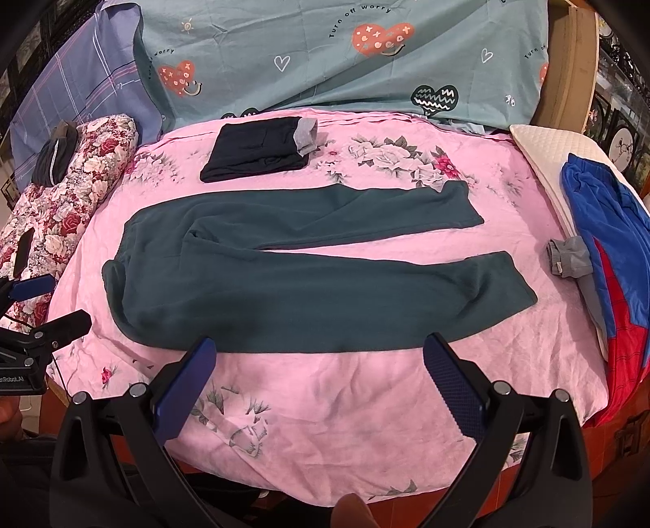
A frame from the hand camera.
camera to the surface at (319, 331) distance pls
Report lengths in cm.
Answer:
26.8 cm
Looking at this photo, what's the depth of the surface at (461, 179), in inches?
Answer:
17.9 in
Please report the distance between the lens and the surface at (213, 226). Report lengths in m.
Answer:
0.376 m
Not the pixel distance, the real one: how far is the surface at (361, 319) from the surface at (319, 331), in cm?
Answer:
5.0 cm
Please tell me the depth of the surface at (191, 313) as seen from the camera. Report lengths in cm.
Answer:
28.7 cm
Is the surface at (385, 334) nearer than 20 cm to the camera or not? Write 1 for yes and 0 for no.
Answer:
0
